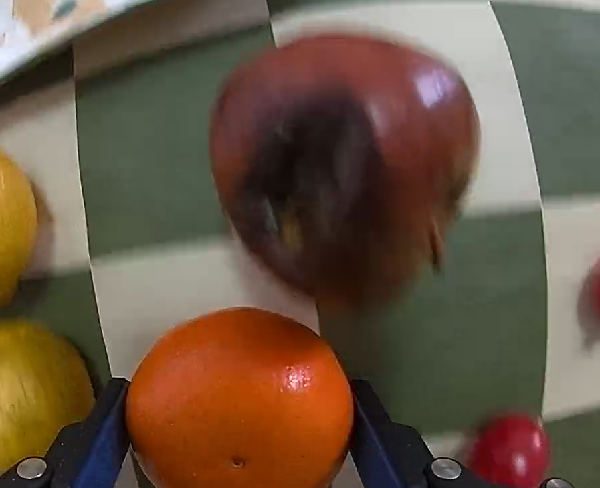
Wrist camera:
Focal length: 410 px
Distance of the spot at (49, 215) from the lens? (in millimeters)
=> It's roughly 139 millimeters from the lens.
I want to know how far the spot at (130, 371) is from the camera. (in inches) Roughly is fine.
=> That's 5 inches.
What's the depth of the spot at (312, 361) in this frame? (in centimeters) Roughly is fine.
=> 9 centimeters or so.
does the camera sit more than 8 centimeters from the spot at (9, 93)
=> Yes.
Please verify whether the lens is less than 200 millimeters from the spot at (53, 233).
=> Yes.
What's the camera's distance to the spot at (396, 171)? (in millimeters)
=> It's 67 millimeters away.
